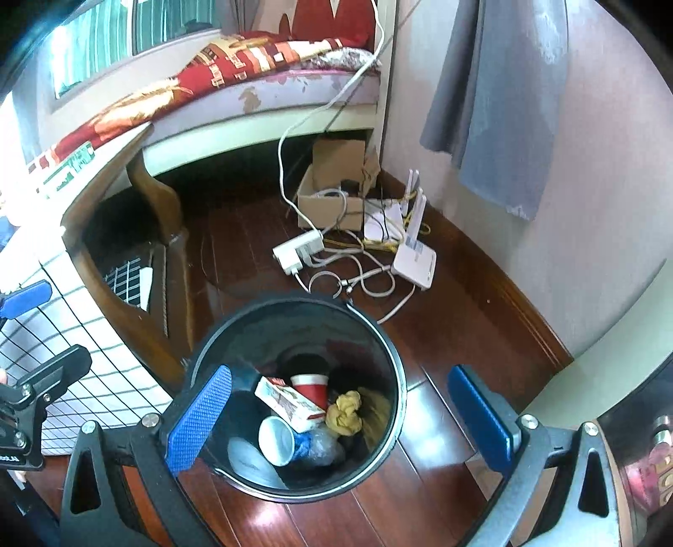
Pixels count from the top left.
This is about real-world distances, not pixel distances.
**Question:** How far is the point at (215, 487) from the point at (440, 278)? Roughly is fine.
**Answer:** 73 centimeters

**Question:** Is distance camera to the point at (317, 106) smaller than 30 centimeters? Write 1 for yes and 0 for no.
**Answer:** 0

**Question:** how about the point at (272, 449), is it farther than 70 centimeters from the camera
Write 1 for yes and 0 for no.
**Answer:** 0

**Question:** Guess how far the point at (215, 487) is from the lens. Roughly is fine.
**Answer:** 33 centimeters

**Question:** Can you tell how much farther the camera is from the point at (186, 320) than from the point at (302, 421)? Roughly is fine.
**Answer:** 12 centimeters

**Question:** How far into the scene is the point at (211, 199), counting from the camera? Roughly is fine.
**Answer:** 92 centimeters

